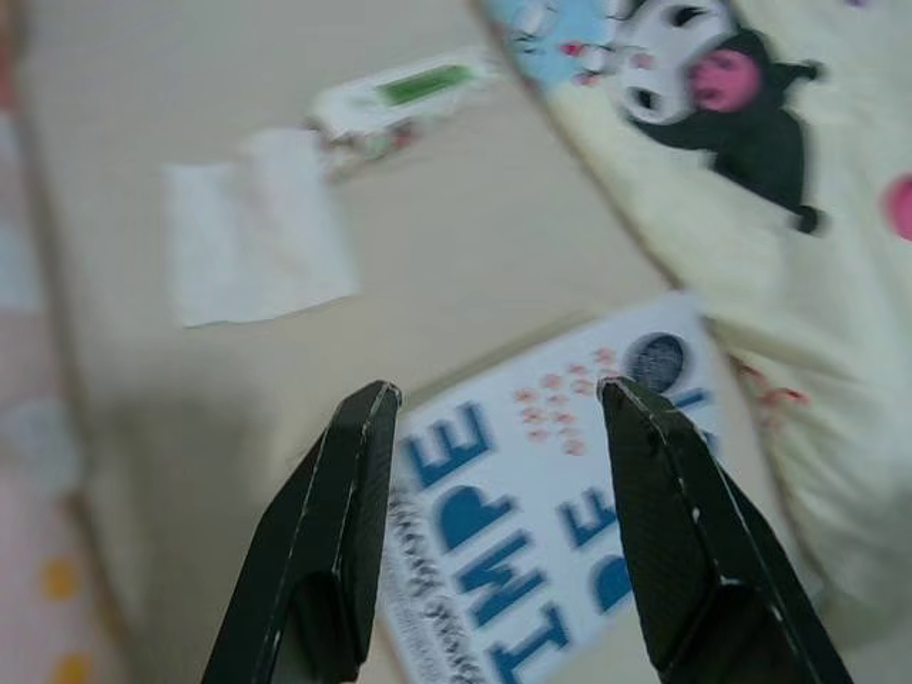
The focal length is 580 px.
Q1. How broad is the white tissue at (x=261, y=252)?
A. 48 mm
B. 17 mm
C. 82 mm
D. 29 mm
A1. C

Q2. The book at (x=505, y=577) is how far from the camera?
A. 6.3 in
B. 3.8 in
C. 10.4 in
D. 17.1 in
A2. C

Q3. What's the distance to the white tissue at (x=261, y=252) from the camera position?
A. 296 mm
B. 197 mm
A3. A

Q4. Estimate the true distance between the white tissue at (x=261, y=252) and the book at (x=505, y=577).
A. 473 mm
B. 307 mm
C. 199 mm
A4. C

